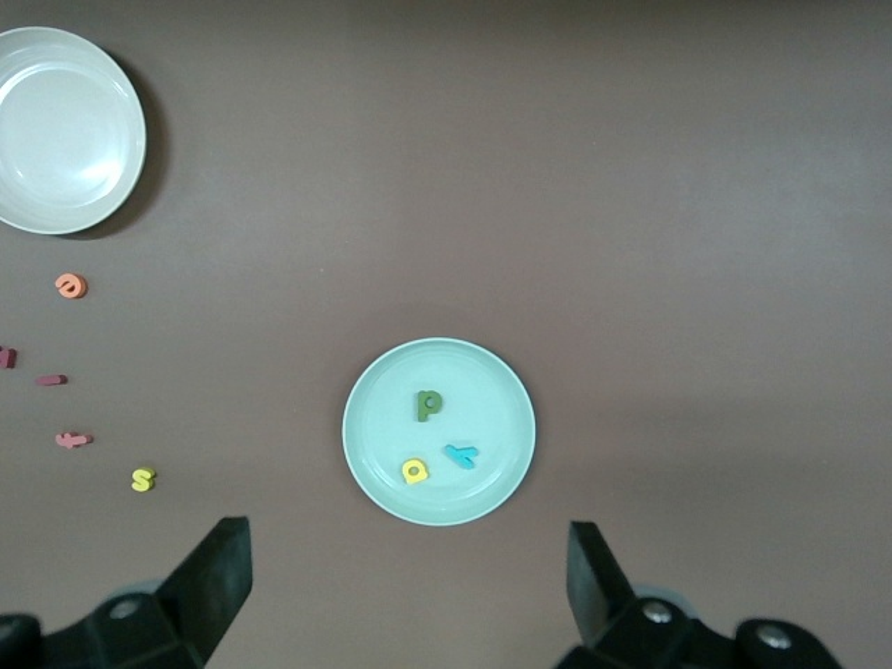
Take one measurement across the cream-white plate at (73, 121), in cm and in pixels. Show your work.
True span ≈ 19.4 cm
Endpoints: (73, 35), (73, 232)
Span in pixels = 232 - 35 = 197 px
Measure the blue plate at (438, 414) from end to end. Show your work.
True span ≈ 19.8 cm
Endpoints: (343, 432), (534, 432)
Span in pixels = 534 - 343 = 191 px
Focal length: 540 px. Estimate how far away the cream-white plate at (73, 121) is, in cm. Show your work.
Distance = focal length * true span / span in pixels = 540 * 19.4 / 197 = 53.2 cm
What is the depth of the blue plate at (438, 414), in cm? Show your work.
Distance = focal length * true span / span in pixels = 540 * 19.8 / 191 = 56.0 cm
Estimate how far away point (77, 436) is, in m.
0.582
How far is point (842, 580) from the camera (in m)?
0.584
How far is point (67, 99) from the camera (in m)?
0.553
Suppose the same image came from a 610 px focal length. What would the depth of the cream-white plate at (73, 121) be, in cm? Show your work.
Distance = focal length * true span / span in pixels = 610 * 19.4 / 197 = 60.1 cm
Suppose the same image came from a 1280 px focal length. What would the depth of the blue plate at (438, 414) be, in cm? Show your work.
Distance = focal length * true span / span in pixels = 1280 * 19.8 / 191 = 132.7 cm
